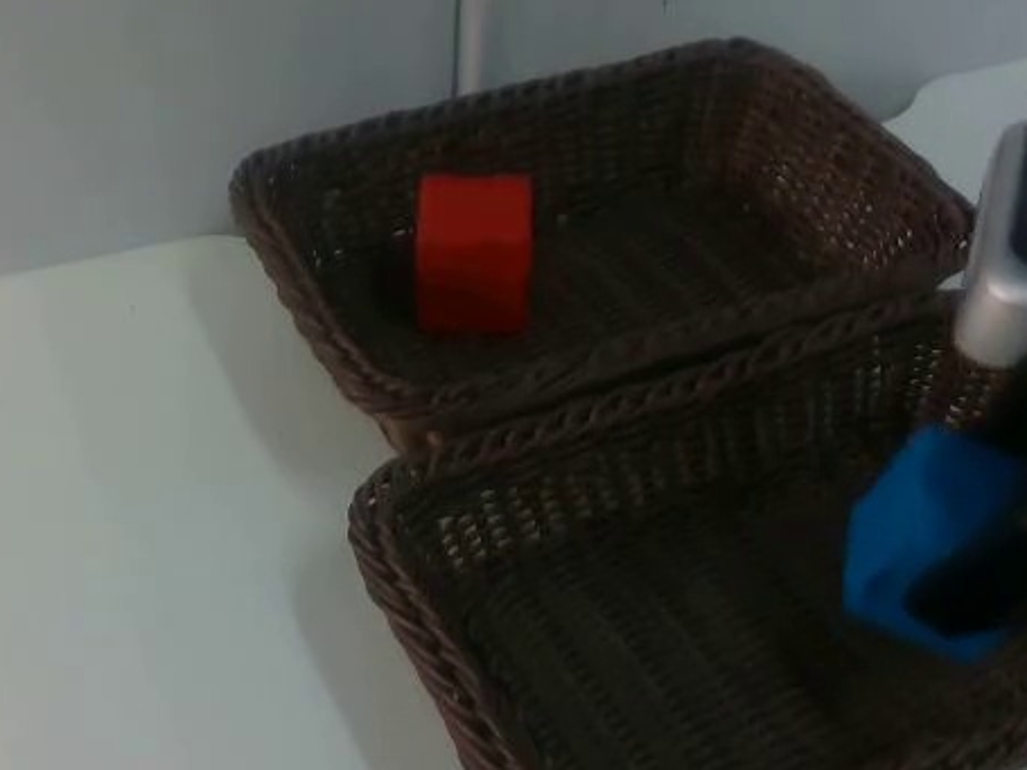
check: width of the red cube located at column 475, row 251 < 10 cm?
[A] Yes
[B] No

[A]

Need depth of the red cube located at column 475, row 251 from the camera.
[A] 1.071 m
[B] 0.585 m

[B]

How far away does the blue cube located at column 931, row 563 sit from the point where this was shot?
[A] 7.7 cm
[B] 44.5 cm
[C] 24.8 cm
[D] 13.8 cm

[B]

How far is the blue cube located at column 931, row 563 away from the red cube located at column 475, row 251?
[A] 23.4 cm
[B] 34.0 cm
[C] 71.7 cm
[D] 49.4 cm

[A]

